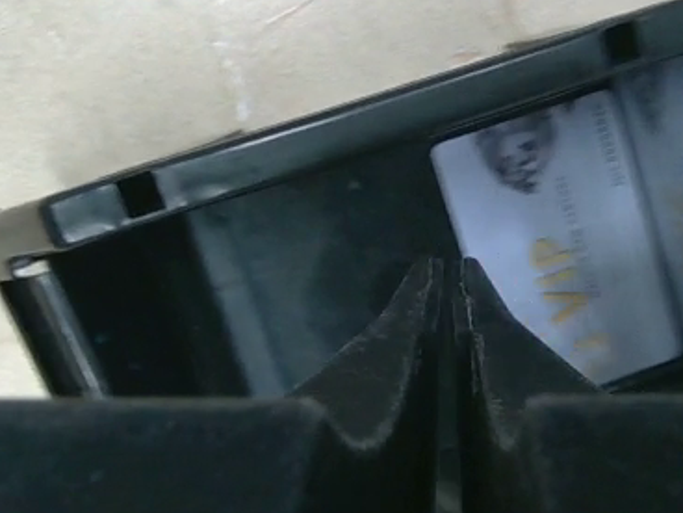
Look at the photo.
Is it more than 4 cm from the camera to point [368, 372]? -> Yes
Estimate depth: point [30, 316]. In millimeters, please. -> 171 mm
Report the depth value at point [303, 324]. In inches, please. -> 8.5 in
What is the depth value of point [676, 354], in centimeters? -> 21.0 cm
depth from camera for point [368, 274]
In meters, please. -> 0.210 m
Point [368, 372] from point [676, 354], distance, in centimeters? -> 15.6 cm
